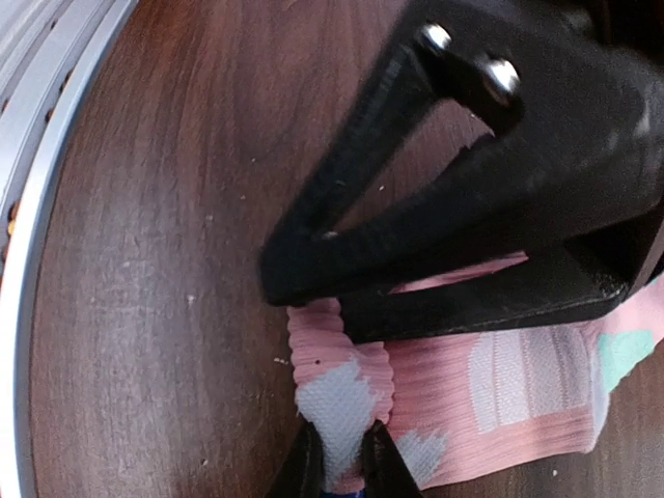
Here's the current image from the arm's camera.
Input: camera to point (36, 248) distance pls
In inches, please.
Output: Point (36, 248) sits about 3.5 in away.
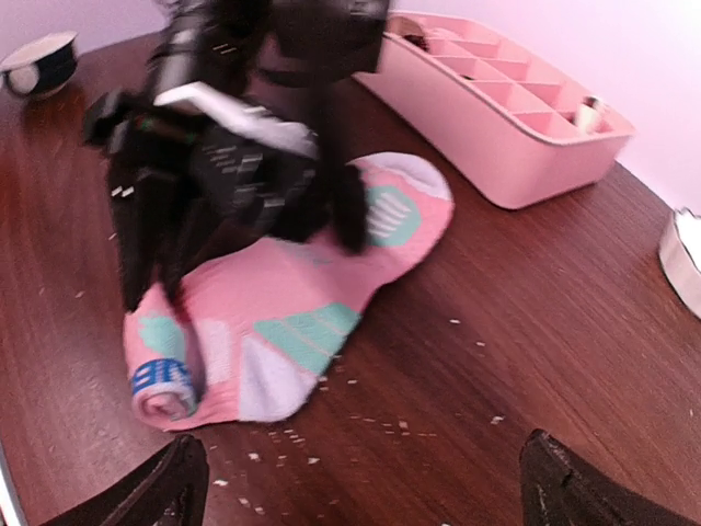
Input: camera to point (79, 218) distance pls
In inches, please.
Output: Point (79, 218) sits about 9.0 in away.
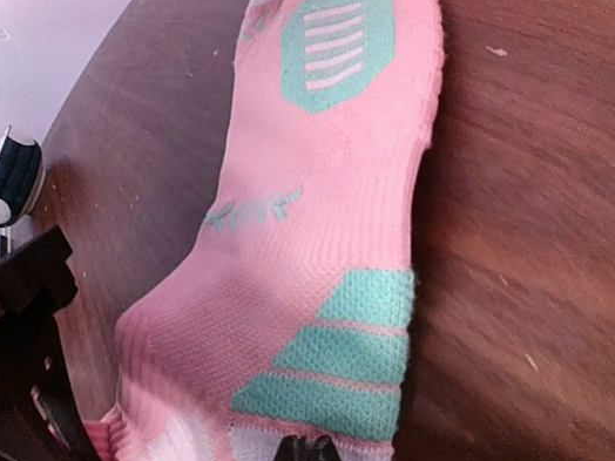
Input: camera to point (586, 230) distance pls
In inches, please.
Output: Point (586, 230) sits about 3.0 in away.
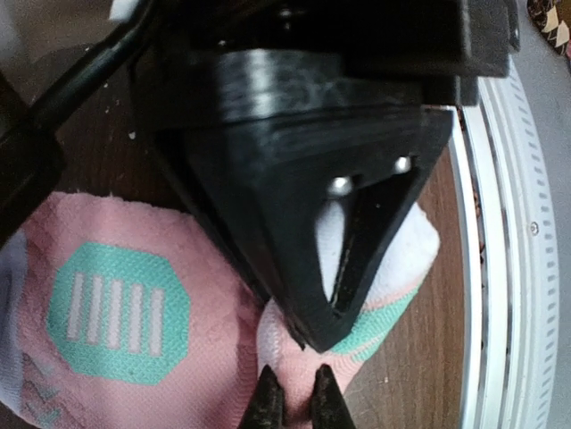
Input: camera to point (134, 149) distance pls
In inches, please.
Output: Point (134, 149) sits about 4.1 in away.
